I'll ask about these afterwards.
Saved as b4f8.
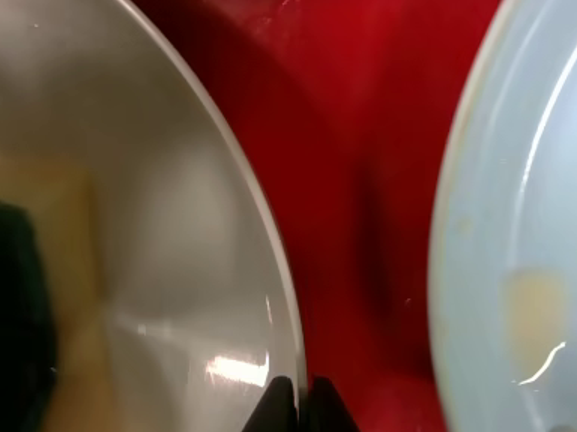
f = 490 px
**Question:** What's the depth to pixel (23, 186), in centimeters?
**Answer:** 10.4 cm

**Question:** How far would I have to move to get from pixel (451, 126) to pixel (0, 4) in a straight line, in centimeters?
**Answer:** 10.1 cm

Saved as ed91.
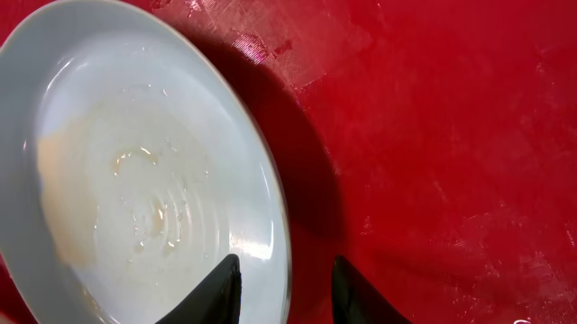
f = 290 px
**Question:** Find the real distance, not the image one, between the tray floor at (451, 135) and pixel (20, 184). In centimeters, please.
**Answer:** 22.8 cm

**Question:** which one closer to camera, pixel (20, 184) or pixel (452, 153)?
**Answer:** pixel (452, 153)

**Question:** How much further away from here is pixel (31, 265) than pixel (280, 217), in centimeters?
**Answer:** 6.2 cm

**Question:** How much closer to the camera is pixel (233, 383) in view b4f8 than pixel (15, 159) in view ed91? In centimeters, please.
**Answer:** 5.8 cm

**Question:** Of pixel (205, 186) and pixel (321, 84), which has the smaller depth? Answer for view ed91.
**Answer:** pixel (321, 84)

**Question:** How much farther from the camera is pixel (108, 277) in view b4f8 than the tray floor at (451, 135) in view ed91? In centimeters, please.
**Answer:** 2.7 cm

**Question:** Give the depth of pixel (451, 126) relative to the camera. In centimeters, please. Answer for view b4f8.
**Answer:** 9.1 cm

